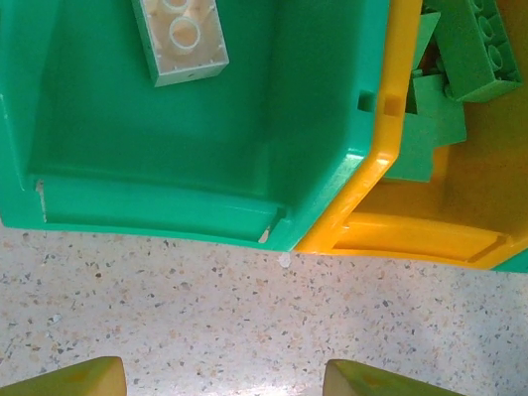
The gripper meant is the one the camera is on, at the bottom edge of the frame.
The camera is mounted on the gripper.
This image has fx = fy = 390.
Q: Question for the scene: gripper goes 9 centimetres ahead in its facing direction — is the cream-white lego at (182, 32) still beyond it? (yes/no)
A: yes
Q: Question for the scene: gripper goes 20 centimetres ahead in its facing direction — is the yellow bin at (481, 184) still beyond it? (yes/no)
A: no
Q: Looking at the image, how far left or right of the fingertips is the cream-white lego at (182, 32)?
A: It's 0.7 inches left.
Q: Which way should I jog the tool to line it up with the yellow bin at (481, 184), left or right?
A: Right for the yellow bin at (481, 184).
